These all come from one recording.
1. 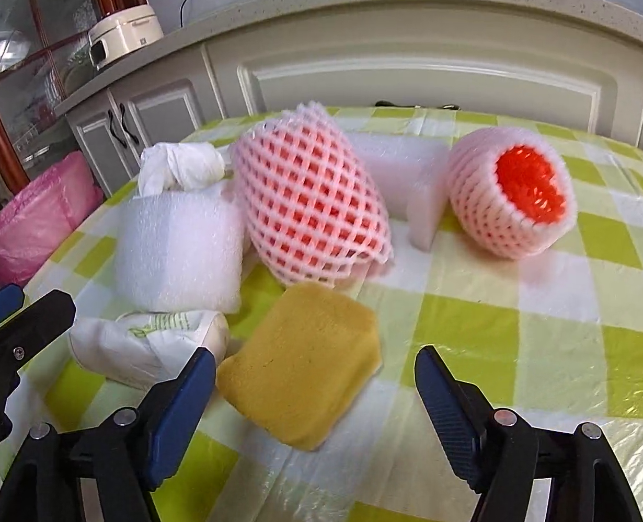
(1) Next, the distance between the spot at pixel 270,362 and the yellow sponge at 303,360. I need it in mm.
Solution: 14 millimeters
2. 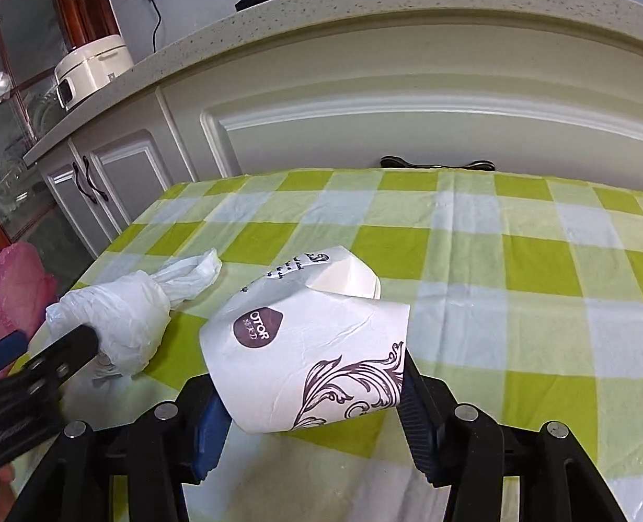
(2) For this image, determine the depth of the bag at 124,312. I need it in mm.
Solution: 172 millimeters
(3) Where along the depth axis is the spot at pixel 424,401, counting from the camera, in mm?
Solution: 83 millimeters
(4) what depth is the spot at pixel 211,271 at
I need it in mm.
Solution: 243 millimeters
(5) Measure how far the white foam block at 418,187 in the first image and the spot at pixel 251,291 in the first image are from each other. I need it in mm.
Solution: 118 millimeters
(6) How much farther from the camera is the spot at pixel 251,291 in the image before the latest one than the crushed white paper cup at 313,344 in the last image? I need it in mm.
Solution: 109 millimeters
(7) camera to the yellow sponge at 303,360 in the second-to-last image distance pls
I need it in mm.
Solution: 121 millimeters
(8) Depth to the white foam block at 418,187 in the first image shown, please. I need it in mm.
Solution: 169 millimeters
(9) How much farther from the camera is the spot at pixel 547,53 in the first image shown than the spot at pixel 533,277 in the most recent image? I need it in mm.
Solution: 101 millimeters
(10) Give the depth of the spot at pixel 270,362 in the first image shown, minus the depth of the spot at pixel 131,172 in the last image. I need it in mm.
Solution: -418 millimeters
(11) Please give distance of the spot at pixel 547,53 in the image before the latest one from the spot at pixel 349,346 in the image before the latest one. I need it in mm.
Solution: 448 millimeters
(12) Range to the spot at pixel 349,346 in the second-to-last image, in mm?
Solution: 121 millimeters
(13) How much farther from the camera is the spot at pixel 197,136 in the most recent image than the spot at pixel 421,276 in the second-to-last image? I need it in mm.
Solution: 240 millimeters
